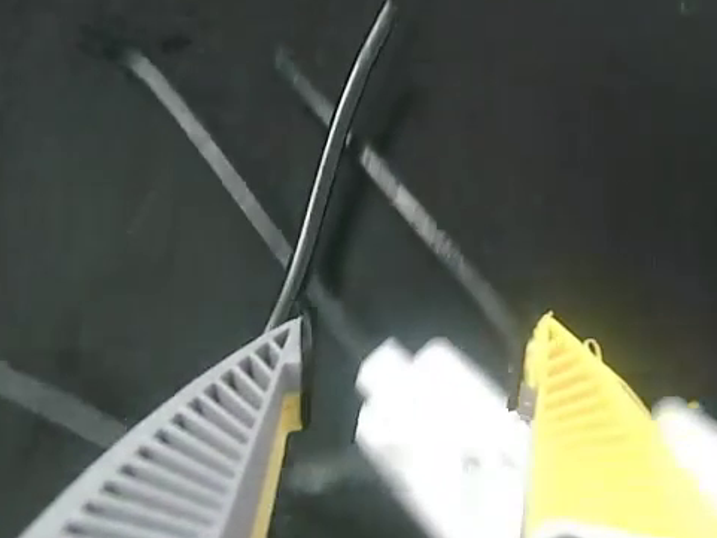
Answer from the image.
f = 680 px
(1) 300 mm — is the white socket block at [434, 418] closer than that to the camera? True or false?
Solution: True
(2) 360 mm — is pixel [85, 42] closer than that to the camera? True or false?
Solution: True
(3) 150 mm — is pixel [629, 418] closer than that to the camera? True or false?
Solution: True
(4) 30 mm — is pixel [142, 513] closer than that to the camera? True or false?
Solution: False
(5) 290 mm — is pixel [367, 127] closer than that to the camera? True or false?
Solution: True
(6) 94 mm — is pixel [595, 263] closer than that to the camera? True or false?
Solution: False
(7) How far into the scene is pixel [201, 264], counting from the camera? A rough figure will do. Tell me briefly.
Solution: Roughly 163 mm from the viewpoint.
